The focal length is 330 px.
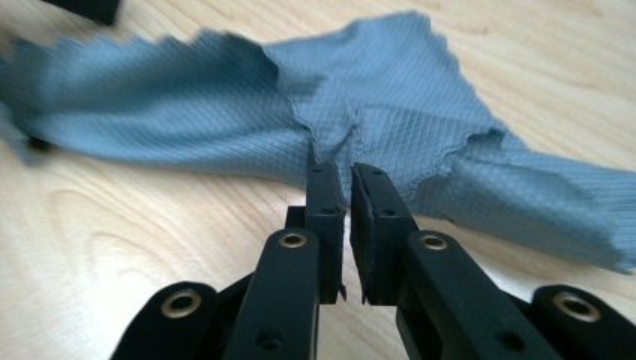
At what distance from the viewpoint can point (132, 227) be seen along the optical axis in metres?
0.137

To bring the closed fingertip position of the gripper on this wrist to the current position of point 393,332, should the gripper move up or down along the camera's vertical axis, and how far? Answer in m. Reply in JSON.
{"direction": "down", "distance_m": 0.050}

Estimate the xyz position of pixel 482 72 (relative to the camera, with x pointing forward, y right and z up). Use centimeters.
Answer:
(17.9, 9.1, 5.9)

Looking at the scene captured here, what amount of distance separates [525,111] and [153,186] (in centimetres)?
18.6

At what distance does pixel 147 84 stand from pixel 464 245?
0.142m

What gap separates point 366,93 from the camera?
15.1 cm

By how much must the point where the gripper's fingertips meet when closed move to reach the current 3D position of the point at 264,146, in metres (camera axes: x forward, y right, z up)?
(0.003, -0.027, 0.018)

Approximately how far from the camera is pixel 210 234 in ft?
0.447

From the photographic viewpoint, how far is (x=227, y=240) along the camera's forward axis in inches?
5.32

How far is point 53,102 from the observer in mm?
129

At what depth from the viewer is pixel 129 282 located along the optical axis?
0.418 feet

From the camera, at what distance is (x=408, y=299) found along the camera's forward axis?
0.236 ft

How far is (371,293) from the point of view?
79 millimetres

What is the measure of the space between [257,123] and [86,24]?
0.486 feet

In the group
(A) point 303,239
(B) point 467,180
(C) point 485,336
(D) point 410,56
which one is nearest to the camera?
(C) point 485,336

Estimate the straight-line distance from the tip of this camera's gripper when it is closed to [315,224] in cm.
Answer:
3.7

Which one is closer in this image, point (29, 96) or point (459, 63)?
point (29, 96)

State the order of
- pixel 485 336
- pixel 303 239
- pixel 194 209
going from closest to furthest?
pixel 485 336
pixel 303 239
pixel 194 209

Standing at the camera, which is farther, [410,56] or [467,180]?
[410,56]

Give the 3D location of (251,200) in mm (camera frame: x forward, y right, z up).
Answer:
(143, -29, -9)

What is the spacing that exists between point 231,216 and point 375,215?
8.2cm

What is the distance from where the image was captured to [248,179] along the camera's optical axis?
0.148 m

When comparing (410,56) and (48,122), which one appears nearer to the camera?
(48,122)

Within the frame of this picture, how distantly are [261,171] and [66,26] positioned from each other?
0.165 meters

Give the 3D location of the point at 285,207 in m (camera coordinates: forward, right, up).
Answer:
(0.142, -0.014, -0.012)

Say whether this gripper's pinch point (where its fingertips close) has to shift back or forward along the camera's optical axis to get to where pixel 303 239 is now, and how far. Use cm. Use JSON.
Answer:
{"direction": "back", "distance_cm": 4.2}

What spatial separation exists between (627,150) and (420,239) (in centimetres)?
15.7
